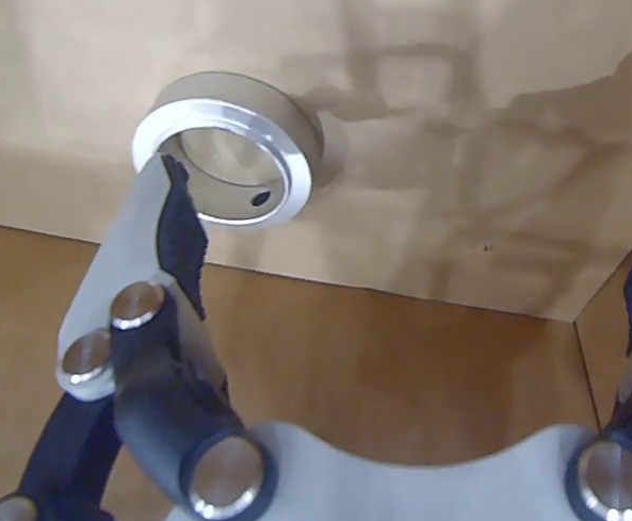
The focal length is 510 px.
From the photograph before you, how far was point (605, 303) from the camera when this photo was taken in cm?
18.4

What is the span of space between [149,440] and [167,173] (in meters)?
0.057

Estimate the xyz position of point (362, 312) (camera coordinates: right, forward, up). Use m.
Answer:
(0.016, 0.204, -0.019)

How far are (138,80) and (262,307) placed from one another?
91mm

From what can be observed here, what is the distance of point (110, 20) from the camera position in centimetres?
13.2

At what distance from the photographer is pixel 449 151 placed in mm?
146

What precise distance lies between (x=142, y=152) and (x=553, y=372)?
0.162 m

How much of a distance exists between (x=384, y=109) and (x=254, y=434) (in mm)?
93

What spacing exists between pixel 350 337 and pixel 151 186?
10.5 cm

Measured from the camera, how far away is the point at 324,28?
0.400 ft

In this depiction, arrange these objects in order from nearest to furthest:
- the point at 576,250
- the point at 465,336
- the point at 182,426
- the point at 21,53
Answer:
1. the point at 182,426
2. the point at 21,53
3. the point at 576,250
4. the point at 465,336

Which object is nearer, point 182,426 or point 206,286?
point 182,426

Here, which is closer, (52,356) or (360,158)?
(360,158)

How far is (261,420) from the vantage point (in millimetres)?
180

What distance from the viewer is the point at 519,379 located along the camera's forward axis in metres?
0.193

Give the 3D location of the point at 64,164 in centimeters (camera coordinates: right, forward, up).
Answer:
(-8.0, 17.8, 3.1)

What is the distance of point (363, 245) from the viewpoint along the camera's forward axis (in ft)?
0.613

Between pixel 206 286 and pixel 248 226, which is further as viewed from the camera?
pixel 206 286

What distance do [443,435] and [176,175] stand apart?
122mm

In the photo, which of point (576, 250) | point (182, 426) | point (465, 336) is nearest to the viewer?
point (182, 426)

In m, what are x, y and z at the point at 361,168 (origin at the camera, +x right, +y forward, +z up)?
(0.011, 0.157, 0.028)

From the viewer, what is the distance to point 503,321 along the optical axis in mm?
206

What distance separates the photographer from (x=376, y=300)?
20.7cm
